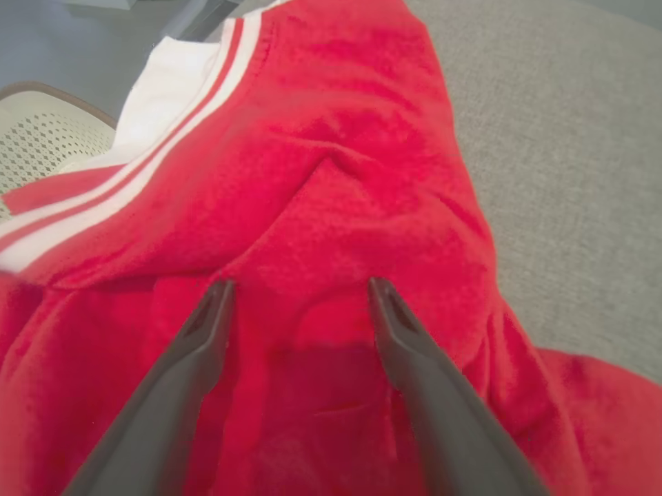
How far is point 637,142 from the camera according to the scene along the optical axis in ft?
0.483

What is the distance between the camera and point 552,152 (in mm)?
142

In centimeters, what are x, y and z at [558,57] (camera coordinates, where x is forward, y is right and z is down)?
(16.7, 10.7, -9.0)

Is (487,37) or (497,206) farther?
(487,37)

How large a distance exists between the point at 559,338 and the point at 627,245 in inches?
1.86

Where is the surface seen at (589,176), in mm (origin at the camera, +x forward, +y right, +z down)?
(138, 101, -28)

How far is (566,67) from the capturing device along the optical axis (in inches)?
6.45

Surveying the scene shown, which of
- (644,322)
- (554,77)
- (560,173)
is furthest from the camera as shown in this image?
(554,77)

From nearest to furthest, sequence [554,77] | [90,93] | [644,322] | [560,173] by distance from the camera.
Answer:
[644,322], [560,173], [554,77], [90,93]

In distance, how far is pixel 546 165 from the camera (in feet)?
0.455

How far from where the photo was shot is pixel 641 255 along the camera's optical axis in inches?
4.94

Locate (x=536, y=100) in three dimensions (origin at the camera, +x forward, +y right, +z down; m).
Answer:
(0.153, 0.089, -0.064)

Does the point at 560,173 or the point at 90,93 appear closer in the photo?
the point at 560,173

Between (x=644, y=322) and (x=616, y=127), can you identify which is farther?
(x=616, y=127)

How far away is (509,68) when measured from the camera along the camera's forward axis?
161mm

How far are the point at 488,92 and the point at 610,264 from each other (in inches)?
3.35

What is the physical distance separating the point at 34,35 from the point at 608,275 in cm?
101.8

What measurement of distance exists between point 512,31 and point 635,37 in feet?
0.226

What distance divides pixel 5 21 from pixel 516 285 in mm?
1094

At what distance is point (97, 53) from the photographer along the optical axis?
0.659m

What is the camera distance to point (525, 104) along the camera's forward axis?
0.498ft

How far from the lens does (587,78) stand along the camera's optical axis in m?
0.162
